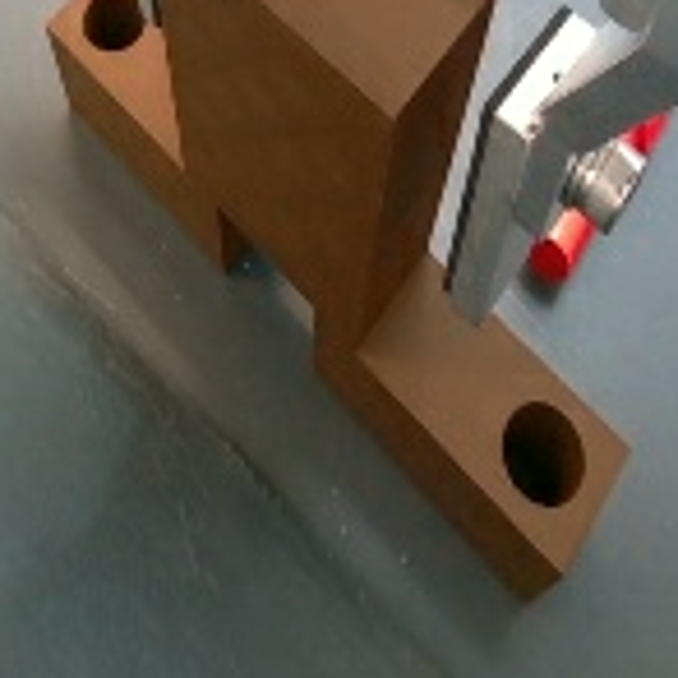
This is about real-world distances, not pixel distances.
Operator: Length of the straight line joining point (6, 449) and point (394, 615)?
Robot: About 0.100 m, straight-line.
Operator: Does point (366, 205) appear deeper in the image than point (394, 615)?
Robot: No
Operator: Which lies at a shorter distance from the camera: point (509, 643) or point (6, 449)?
Robot: Point (6, 449) is the nearer one.
Operator: Check whether point (29, 454) lies at a greater depth than point (334, 601).
Robot: No
Operator: What's the z-distance of point (606, 320) from the camera?
Robot: Estimated at 0.221 m.
Operator: How far is point (366, 205) located from point (334, 601)?
Robot: Straight line: 0.075 m.
